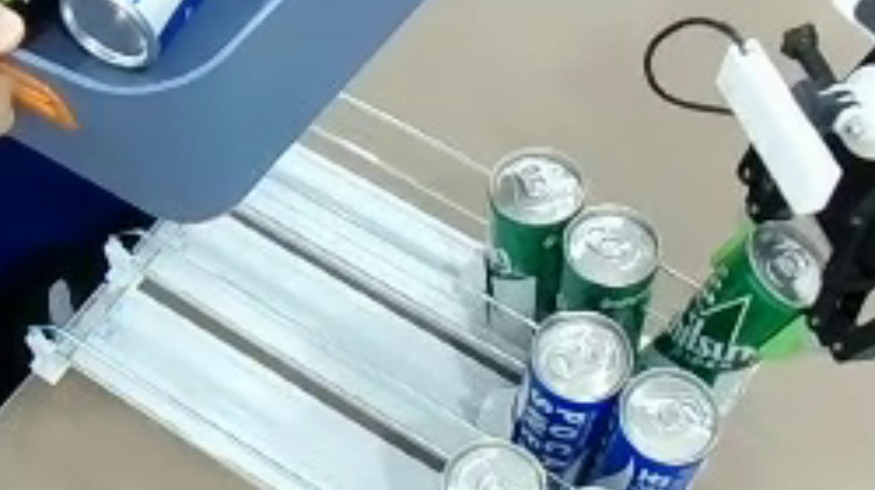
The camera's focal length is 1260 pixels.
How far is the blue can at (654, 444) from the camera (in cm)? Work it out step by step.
Physical size ≈ 4.7 cm
Edges: (614, 425), (699, 467)
Size in pixels = √((699 - 614)² + (467 - 425)²) = 95 px
Depth = focal length · physical size / size in pixels = 1260 · 4.7 / 95 = 62.3 cm
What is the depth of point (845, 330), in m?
0.571
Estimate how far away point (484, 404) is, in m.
0.751
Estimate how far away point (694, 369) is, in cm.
65.2
